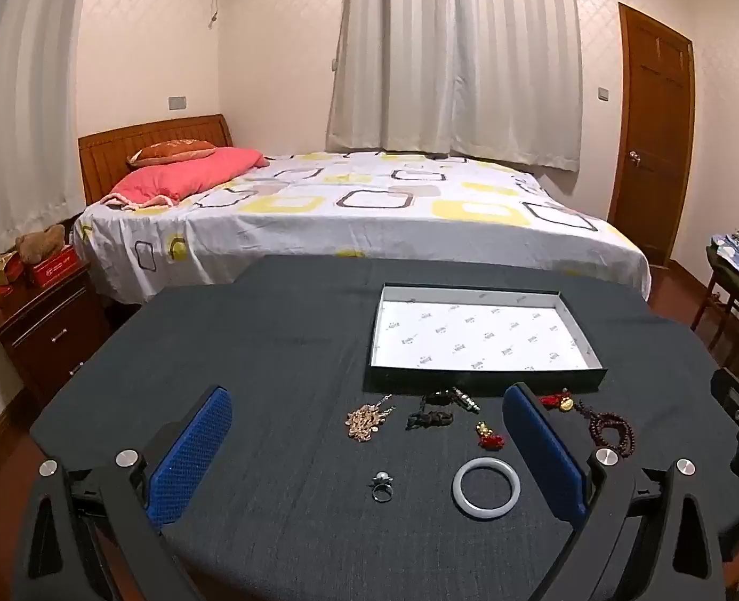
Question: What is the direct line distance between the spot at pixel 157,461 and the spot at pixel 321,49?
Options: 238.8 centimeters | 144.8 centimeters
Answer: 238.8 centimeters

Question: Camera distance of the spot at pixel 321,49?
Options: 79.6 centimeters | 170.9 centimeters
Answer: 170.9 centimeters

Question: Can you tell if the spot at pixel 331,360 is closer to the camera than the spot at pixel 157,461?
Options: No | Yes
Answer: No

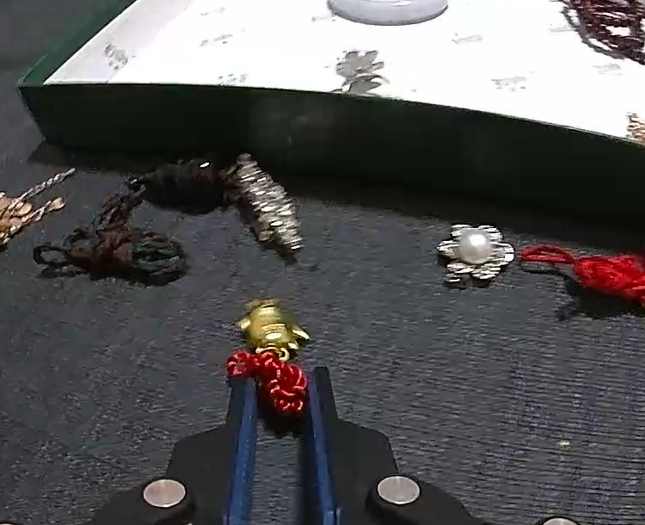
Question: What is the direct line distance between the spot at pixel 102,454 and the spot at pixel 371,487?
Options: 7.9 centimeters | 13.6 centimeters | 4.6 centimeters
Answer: 7.9 centimeters

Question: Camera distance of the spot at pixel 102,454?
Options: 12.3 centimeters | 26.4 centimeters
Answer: 12.3 centimeters

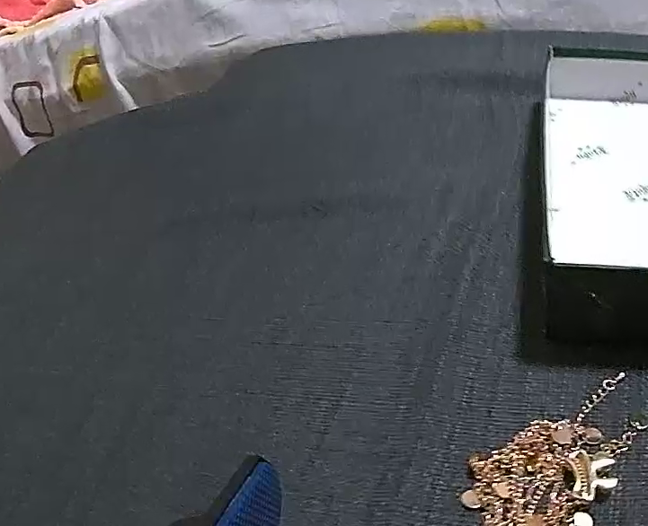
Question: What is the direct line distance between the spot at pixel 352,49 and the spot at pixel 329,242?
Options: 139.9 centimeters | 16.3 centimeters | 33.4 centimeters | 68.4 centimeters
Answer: 33.4 centimeters

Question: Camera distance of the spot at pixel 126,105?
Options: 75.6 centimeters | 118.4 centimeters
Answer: 75.6 centimeters

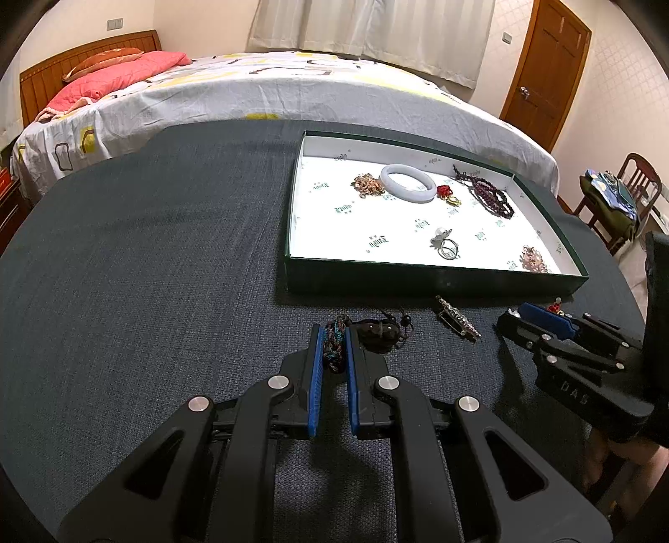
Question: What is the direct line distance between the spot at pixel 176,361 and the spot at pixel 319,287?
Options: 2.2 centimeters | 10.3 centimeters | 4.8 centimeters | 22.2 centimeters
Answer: 10.3 centimeters

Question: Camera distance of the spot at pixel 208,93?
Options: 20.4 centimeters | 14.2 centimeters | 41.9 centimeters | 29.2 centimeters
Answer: 41.9 centimeters

